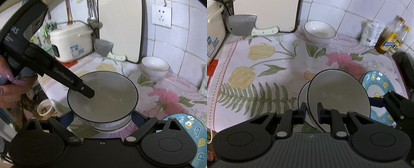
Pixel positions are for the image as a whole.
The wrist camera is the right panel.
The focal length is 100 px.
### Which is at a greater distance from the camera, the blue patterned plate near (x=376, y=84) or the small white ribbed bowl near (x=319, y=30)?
That's the small white ribbed bowl.

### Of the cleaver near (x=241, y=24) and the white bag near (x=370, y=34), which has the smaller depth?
It's the cleaver.

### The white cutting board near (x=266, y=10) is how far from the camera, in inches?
Estimated at 10.8 inches.

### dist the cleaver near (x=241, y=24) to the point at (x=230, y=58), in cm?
Around 15.2 centimeters.

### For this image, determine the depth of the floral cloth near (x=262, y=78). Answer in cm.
26.8 centimeters from the camera.

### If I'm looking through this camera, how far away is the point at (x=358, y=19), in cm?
The point at (x=358, y=19) sits about 36.3 centimeters away.

